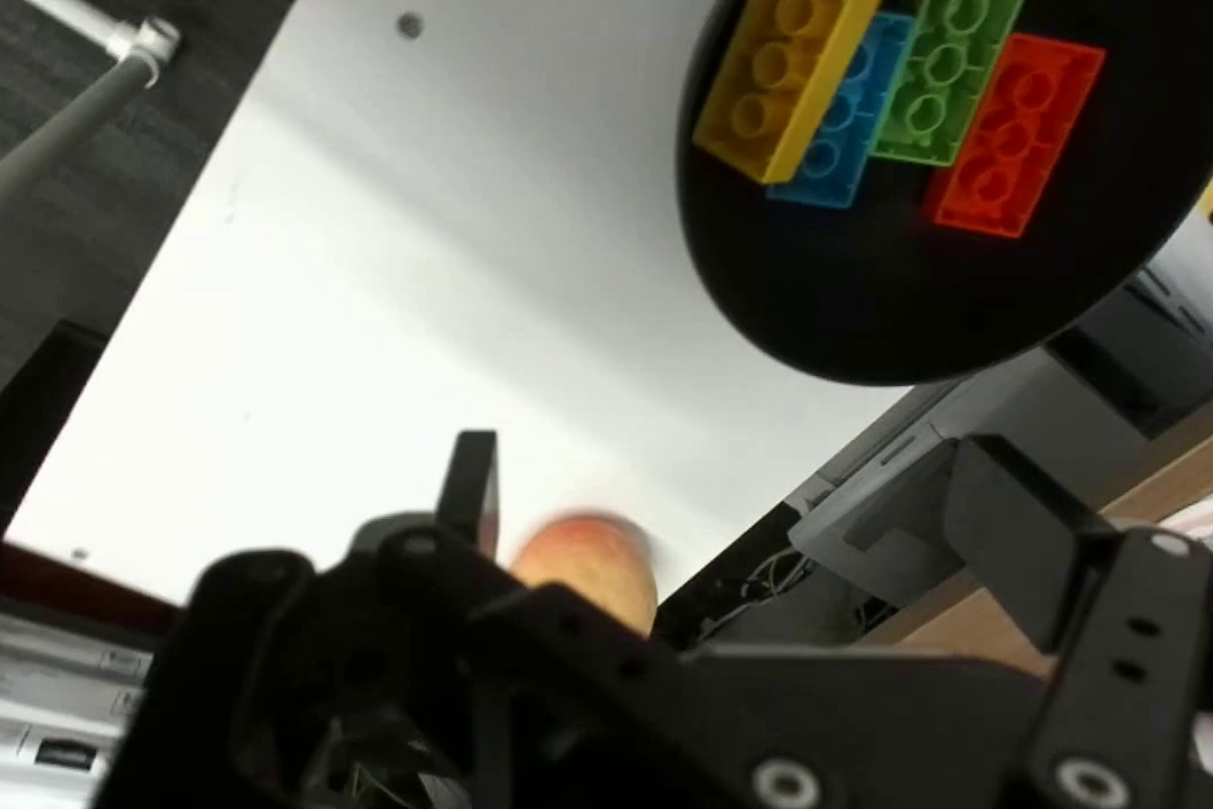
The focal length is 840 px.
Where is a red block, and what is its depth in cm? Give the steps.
Location: (1022, 131)
Edges: (976, 116), (1059, 156)
Apparent size = √((1059 - 976)² + (156 - 116)²) = 92 px
Actual size ≈ 3.0 cm
Distance from the camera = focal length × actual size / apparent size = 840 × 3.0 / 92 = 27.4 cm
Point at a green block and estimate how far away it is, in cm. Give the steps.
Location: (940, 86)
Edges: (901, 63), (985, 91)
Apparent size = √((985 - 901)² + (91 - 63)²) = 89 px
Actual size ≈ 2.8 cm
Distance from the camera = focal length × actual size / apparent size = 840 × 2.8 / 89 = 26.4 cm
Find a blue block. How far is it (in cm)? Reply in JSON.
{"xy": [844, 125], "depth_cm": 27.1}
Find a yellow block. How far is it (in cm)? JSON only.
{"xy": [774, 86], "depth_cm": 25.0}
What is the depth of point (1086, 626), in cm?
9.1
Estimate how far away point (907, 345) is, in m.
0.31
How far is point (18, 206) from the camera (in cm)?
105.5
